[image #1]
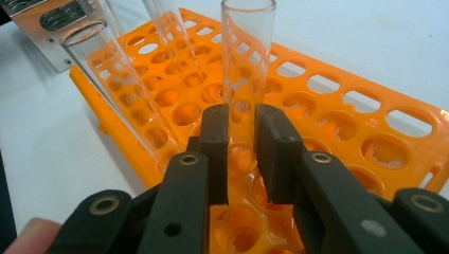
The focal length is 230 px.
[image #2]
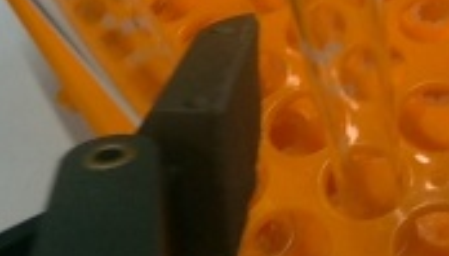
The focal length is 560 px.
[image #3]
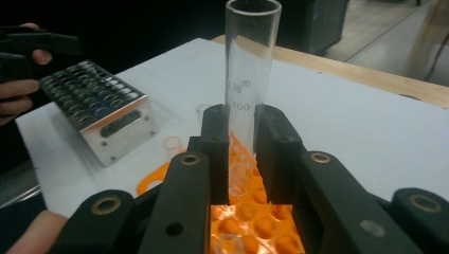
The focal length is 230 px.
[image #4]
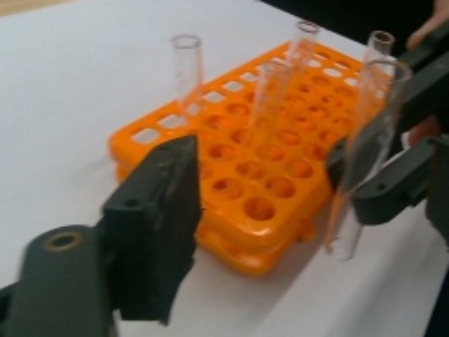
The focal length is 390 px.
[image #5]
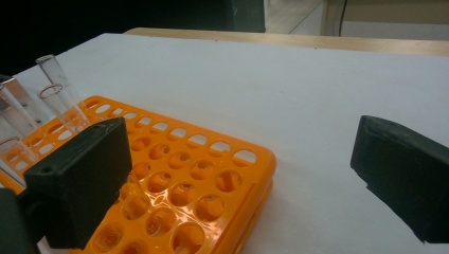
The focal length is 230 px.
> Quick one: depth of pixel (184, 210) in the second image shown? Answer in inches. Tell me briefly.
The depth is 3.2 inches.
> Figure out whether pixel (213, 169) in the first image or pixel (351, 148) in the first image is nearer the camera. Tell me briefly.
It's pixel (213, 169) in the first image.
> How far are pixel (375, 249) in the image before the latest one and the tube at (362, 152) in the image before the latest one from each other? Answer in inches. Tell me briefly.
About 6.1 inches, straight-line.
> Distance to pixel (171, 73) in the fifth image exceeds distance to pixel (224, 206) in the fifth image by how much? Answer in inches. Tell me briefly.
My estimate is 10.3 inches.
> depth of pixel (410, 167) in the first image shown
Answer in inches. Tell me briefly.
Close to 3.7 inches.
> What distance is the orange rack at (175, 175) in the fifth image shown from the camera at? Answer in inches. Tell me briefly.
It's about 6.6 inches away.
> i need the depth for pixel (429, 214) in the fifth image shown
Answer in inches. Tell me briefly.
Estimated at 2.5 inches.
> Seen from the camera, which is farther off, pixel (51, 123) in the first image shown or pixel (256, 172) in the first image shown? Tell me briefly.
It would be pixel (51, 123) in the first image shown.
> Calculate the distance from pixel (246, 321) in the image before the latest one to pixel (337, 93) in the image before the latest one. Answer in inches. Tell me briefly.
Straight line: 7.8 inches.
